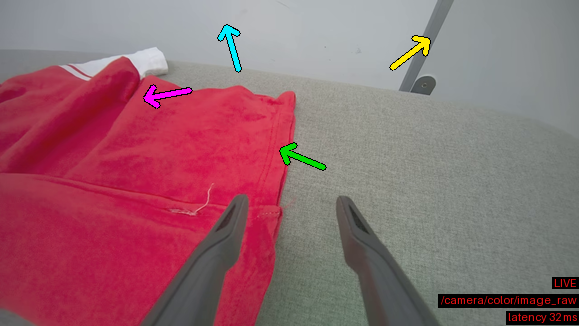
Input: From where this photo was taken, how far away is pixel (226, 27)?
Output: Approximately 45.3 cm
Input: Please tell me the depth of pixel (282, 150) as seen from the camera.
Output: Approximately 20.2 cm
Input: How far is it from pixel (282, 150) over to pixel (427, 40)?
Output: Approximately 40.6 cm
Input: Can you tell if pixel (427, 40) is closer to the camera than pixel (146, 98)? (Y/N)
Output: N
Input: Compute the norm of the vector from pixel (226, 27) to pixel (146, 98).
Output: Approximately 31.3 cm
